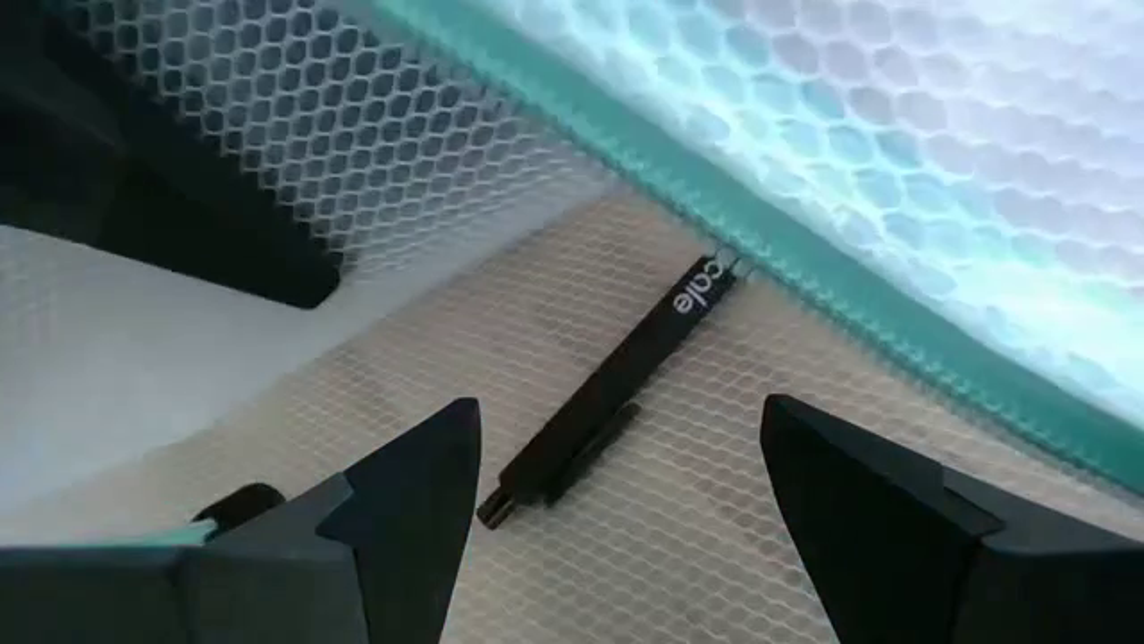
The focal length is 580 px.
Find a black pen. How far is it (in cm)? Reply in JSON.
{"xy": [597, 412], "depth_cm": 13.7}
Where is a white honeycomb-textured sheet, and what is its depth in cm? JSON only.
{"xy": [656, 562], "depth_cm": 12.0}
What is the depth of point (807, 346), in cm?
12.7
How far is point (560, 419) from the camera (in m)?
0.140
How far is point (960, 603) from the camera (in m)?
0.060
